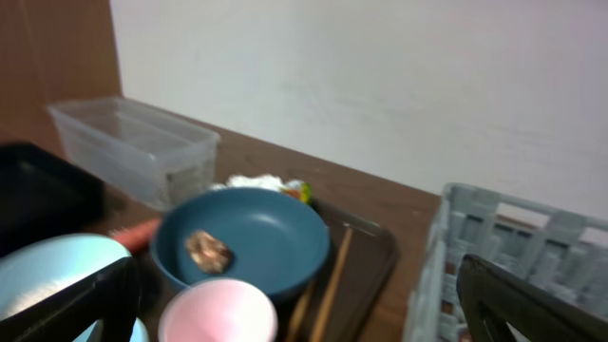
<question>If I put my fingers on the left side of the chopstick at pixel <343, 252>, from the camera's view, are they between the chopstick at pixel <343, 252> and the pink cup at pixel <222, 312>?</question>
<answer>yes</answer>
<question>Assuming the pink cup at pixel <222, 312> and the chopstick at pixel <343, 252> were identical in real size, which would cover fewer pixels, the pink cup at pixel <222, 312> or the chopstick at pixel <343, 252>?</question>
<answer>the chopstick</answer>
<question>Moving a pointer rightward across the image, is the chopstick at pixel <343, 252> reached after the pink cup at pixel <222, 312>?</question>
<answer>yes</answer>
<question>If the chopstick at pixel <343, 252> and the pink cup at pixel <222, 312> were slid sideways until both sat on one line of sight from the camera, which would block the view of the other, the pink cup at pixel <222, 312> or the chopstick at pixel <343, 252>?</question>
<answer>the pink cup</answer>
